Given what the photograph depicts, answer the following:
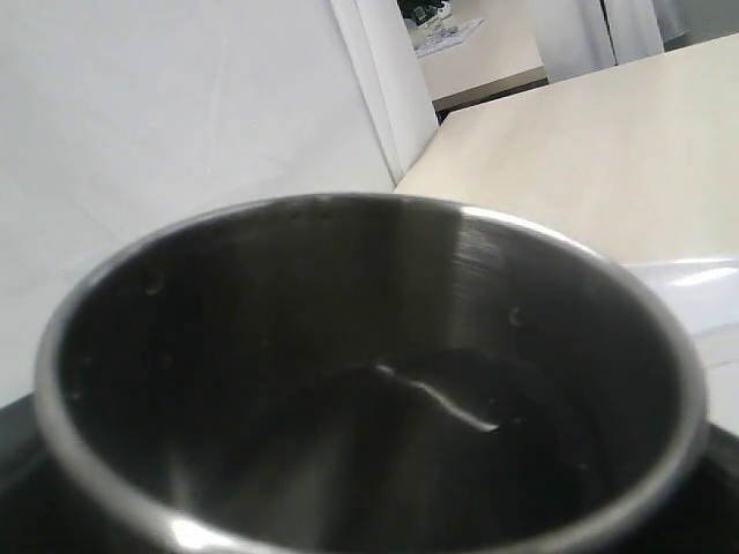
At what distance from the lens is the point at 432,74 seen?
1.271 metres

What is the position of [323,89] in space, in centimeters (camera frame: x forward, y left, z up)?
(69.1, 5.3, 19.6)

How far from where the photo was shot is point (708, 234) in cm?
43.1

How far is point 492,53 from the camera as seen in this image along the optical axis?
119.3cm

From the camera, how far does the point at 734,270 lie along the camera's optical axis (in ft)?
1.254

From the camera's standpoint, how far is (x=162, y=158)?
485mm

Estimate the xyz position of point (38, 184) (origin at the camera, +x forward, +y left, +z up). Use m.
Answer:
(0.399, 0.229, 0.046)

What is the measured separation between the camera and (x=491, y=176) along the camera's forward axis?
68.7 centimetres

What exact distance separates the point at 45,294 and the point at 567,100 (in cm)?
67.0

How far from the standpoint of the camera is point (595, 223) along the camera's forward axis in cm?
50.9

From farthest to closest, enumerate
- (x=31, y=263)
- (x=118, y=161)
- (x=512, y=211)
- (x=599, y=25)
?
1. (x=599, y=25)
2. (x=512, y=211)
3. (x=118, y=161)
4. (x=31, y=263)

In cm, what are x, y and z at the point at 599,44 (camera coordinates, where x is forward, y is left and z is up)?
(90.0, -36.5, 32.4)

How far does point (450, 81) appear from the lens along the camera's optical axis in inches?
45.27

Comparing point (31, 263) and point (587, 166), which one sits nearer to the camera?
point (31, 263)

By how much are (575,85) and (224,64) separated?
0.506 metres

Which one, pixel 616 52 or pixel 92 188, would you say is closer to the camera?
pixel 92 188

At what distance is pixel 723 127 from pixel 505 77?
513mm

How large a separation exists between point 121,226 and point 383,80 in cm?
44.6

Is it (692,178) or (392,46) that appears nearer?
(692,178)

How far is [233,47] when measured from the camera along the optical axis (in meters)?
0.573

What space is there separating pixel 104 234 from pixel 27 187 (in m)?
0.061

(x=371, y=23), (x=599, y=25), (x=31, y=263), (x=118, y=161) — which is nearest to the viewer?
(x=31, y=263)

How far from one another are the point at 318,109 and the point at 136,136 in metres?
0.258
